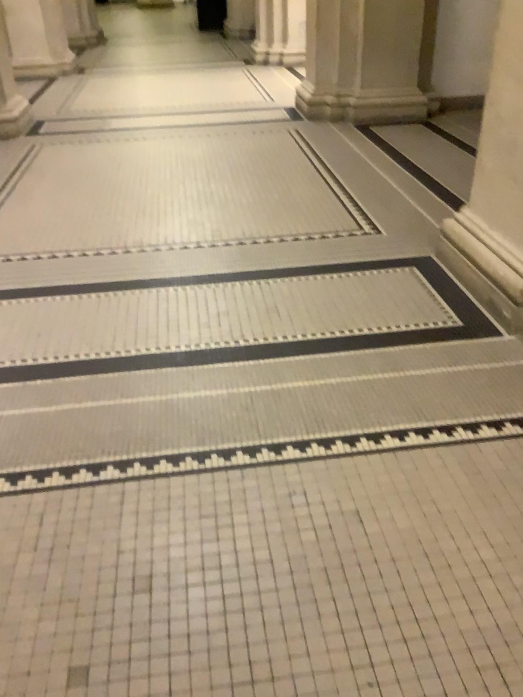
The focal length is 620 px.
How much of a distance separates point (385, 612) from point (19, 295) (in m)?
2.25

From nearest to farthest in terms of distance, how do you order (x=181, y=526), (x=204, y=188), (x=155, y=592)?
(x=155, y=592), (x=181, y=526), (x=204, y=188)

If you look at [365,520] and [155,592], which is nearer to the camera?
[155,592]

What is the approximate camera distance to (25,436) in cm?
203

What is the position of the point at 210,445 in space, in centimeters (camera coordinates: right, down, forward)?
(-16, 31, 197)

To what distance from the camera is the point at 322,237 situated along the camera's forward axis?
11.4ft

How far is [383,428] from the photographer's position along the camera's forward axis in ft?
6.60

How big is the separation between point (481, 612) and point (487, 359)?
114cm

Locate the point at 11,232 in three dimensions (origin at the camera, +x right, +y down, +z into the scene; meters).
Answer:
(-1.49, -0.69, 3.67)

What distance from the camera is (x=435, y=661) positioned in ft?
4.38

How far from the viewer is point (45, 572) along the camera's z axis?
1565 mm

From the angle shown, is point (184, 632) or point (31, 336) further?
point (31, 336)

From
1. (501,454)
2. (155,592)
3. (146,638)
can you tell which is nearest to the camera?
(146,638)

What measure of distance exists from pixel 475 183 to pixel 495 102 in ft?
1.14

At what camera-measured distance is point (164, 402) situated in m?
2.18

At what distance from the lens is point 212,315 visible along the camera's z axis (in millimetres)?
2695

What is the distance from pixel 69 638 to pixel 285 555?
549 millimetres

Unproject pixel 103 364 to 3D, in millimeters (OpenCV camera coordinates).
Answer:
(-613, 63, 2401)

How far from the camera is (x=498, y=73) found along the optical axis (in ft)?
8.45

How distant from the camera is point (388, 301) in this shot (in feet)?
9.11

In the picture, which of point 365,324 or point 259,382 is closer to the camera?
point 259,382

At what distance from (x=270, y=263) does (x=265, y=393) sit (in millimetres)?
1135

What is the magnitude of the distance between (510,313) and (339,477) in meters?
1.14
